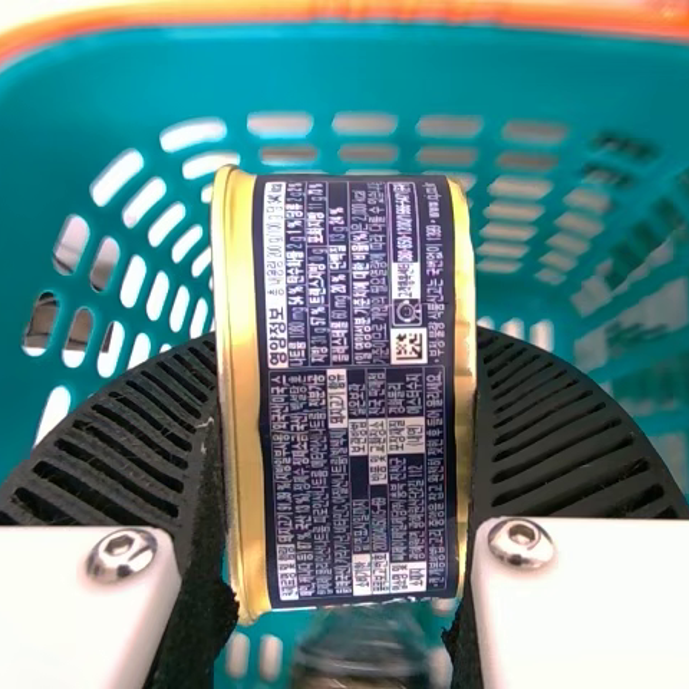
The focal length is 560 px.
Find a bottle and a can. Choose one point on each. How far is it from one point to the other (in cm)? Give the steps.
Bottle: pixel (359, 652), depth ≈ 24.3 cm
Can: pixel (356, 373), depth ≈ 10.6 cm
Difference in the image plane ≈ 13.2 cm
Depth difference = 24.3 - 10.6 = 13.7 cm
Straight-line distance = sqrt(difference in the image plane^2 + depth difference^2) = sqrt(13.2^2 + 13.7^2) = 19.0 cm
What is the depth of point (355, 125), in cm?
22.1
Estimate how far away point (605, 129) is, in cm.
20.9
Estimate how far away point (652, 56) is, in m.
0.177
